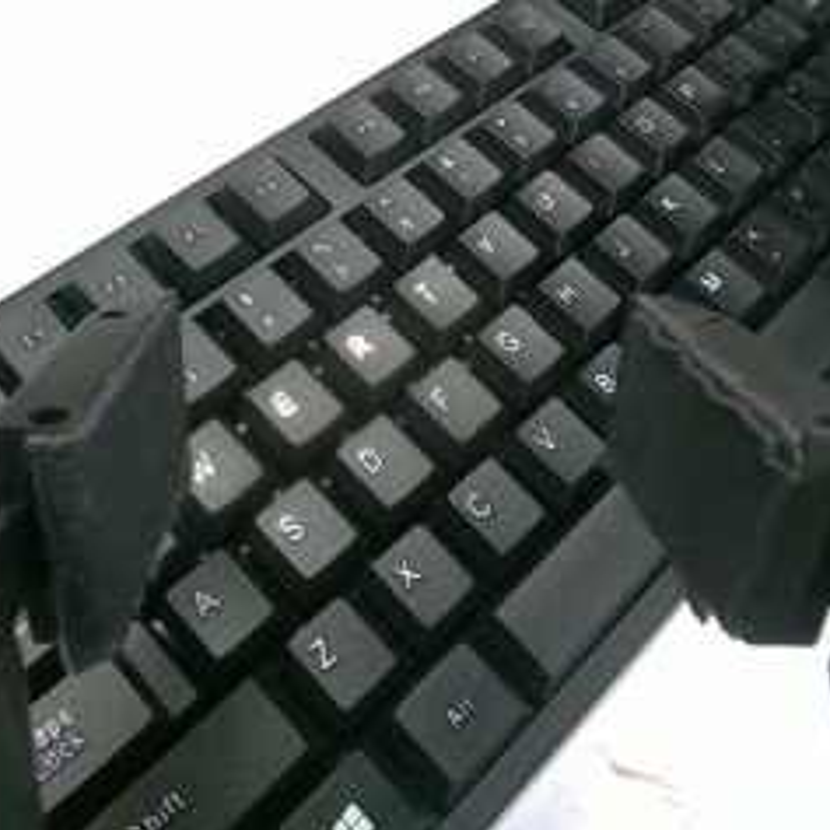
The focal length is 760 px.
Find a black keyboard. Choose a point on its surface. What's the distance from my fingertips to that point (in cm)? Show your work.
Where the fingertips would meet: at (384, 387), depth ≈ 10.8 cm
Black keyboard: at (415, 597), depth ≈ 12.7 cm
Ahead = object depth − fingertip depth = 12.7 − 10.8 = 1.9 cm
Right of the fingertips ≈ 0.6 cm
Down from the fingertips ≈ 3.4 cm
Distance = √(ahead² + right² + down²) = √(1.9² + 0.6² + 3.4²) = 3.9 cm
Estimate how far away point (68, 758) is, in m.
0.112
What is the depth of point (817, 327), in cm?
16.2
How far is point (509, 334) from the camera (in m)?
0.150
